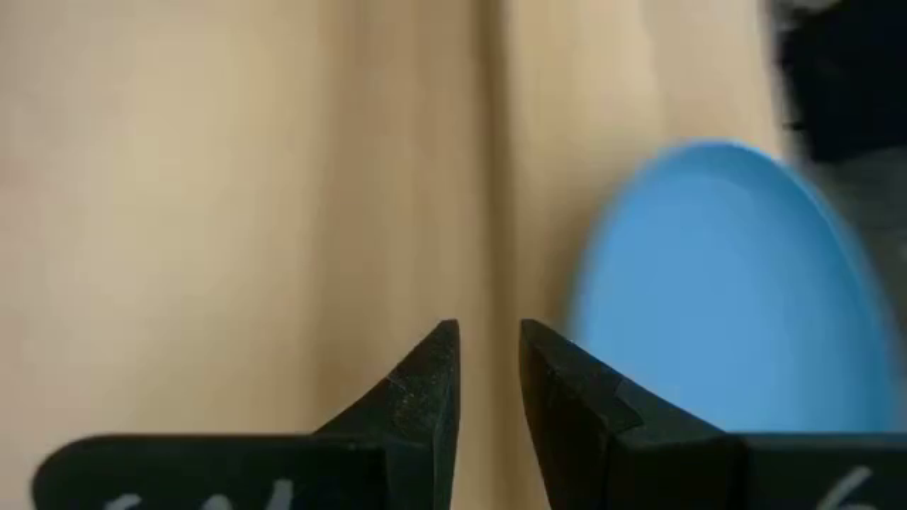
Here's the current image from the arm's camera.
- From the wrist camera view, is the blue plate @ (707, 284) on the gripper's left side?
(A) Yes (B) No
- (B)
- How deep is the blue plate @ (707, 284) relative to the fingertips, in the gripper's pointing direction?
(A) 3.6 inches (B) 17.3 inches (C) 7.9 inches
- (A)
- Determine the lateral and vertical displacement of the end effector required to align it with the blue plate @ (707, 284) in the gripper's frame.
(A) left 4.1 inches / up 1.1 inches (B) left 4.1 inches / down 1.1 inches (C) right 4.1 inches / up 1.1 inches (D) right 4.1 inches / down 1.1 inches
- (D)
